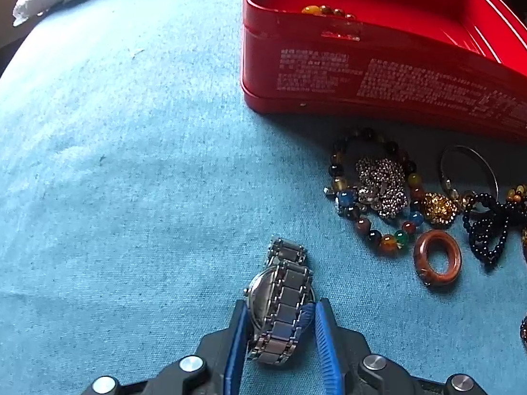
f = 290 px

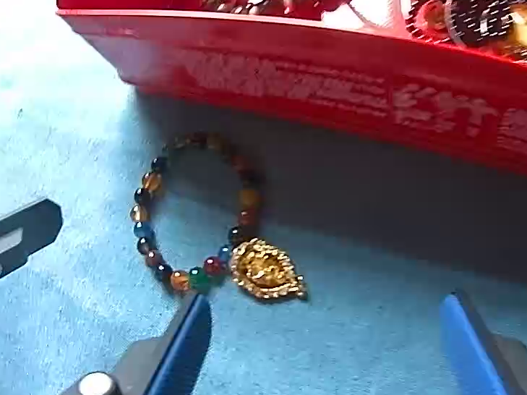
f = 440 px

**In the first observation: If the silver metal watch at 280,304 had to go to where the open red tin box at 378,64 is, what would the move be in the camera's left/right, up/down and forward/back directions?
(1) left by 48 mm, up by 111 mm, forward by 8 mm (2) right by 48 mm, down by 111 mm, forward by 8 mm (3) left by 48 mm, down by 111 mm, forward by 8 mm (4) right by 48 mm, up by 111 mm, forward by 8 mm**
(4) right by 48 mm, up by 111 mm, forward by 8 mm

